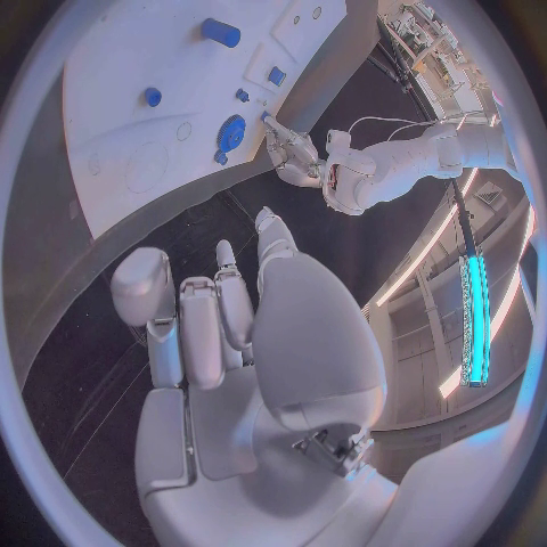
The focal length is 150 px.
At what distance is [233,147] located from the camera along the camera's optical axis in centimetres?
25.0

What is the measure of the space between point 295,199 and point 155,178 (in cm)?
88.6

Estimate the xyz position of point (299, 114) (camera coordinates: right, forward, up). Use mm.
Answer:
(99, 385, 407)

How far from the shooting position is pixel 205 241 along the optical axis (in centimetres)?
73.6

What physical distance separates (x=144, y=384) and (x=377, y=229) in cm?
151.9

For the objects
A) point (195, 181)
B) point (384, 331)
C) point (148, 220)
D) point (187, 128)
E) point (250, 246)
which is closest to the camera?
point (187, 128)

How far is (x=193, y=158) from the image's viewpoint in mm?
210

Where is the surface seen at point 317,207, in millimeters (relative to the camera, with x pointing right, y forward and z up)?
(321, 936, 341)

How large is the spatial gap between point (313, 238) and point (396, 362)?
2549mm

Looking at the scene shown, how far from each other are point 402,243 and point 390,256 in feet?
0.46

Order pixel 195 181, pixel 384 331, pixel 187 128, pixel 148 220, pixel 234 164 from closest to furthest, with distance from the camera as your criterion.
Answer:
pixel 187 128, pixel 148 220, pixel 195 181, pixel 234 164, pixel 384 331

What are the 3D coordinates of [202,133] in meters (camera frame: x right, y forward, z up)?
(-0.101, 0.186, 0.172)

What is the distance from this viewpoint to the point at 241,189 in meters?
0.94

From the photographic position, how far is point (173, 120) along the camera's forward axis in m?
0.13

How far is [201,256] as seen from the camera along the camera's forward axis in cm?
71.8

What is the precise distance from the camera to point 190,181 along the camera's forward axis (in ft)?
0.82

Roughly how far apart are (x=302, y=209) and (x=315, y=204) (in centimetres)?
8.6

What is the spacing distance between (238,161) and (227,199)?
0.55 meters

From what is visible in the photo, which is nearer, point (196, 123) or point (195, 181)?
point (196, 123)

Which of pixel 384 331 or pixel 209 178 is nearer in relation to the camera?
pixel 209 178

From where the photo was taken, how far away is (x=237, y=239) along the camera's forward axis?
84.8 cm

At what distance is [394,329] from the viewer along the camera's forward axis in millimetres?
2248
